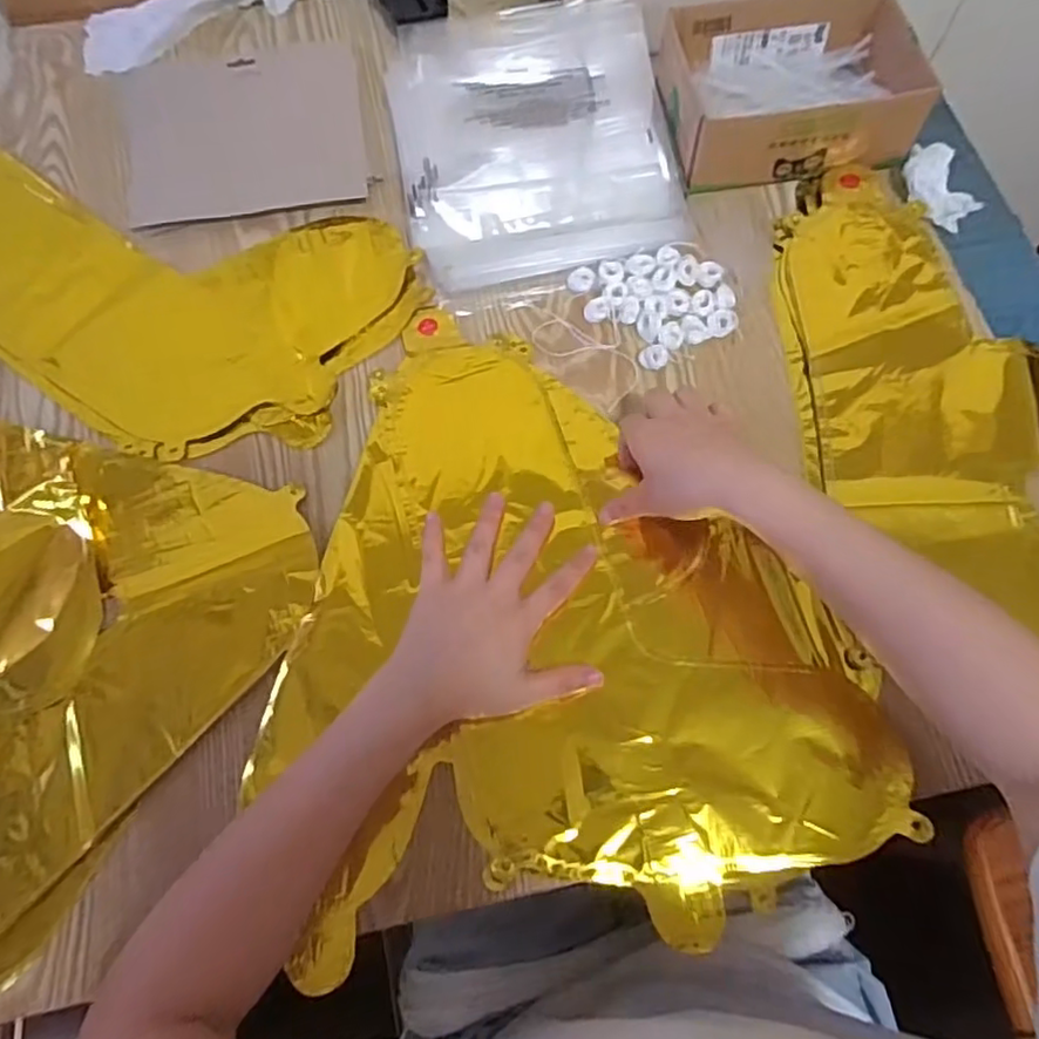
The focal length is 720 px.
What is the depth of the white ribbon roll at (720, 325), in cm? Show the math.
Edge pixels: (706, 323), (738, 323)
Physical span: about 2.3 cm
Span in pixels = 738 - 706 = 32 px
Distance = focal length * physical span / span in pixels = 720 * 2.3 / 32 = 51.7 cm
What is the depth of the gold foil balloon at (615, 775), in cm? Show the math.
Edge pixels: (240, 779), (912, 779)
Physical span: about 44.3 cm
Span in pixels = 912 - 240 = 672 px
Distance = focal length * physical span / span in pixels = 720 * 44.3 / 672 = 47.5 cm
